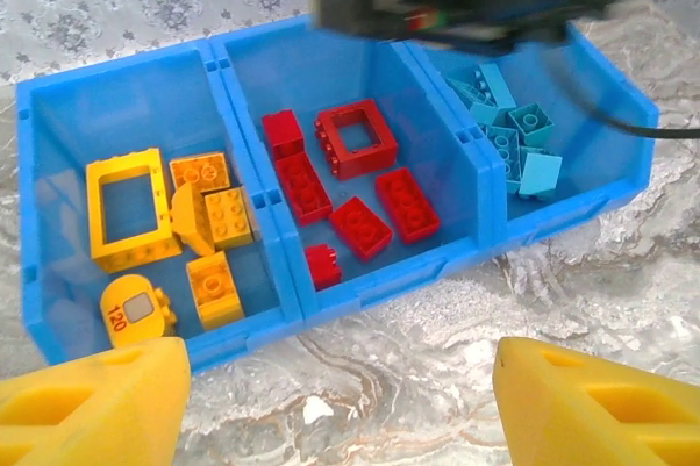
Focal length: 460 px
**Question:** Along the approach direction, how far must the gripper still advance to reach the teal little brick at <534, 126>?
**Answer:** 356 mm

**Question:** L/R offset to the teal little brick at <534, 126> from the tips?
**Answer:** right: 187 mm

